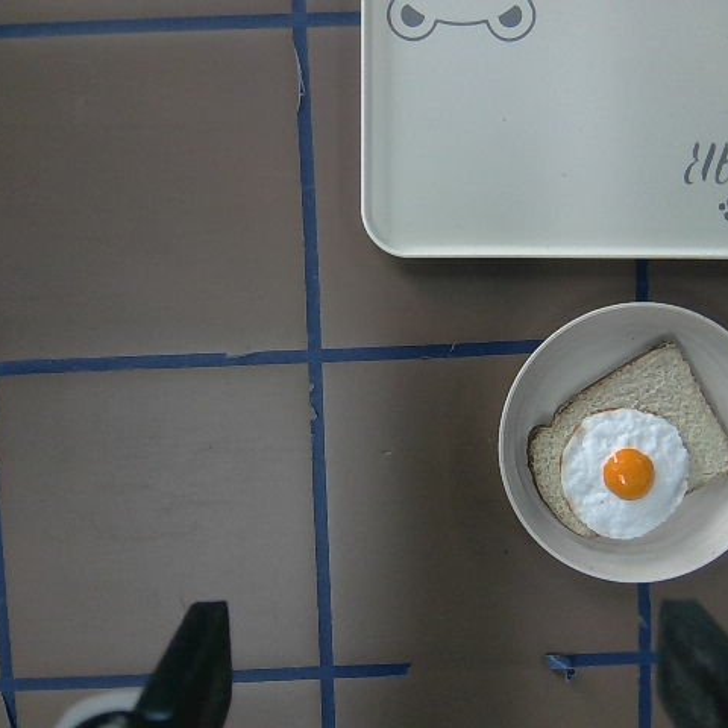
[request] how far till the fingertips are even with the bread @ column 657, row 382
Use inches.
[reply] Approx. 13.4 inches
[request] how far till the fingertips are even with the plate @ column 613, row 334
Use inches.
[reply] Approx. 13.6 inches
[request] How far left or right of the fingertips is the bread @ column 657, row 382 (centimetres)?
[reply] 17.8 centimetres right
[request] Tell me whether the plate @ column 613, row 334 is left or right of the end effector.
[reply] Right
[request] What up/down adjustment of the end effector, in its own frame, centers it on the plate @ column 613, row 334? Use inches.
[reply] 1.6 inches up
